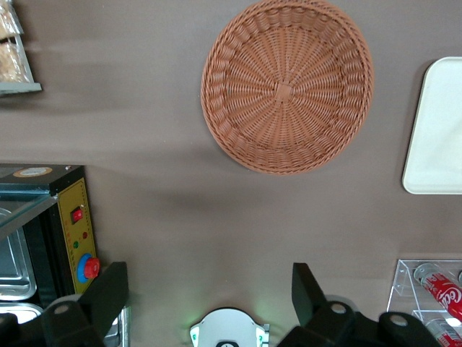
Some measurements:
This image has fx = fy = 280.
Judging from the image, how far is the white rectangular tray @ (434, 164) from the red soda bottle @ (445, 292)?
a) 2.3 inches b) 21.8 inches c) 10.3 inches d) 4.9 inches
c
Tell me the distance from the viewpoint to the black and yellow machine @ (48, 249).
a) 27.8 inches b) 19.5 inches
b
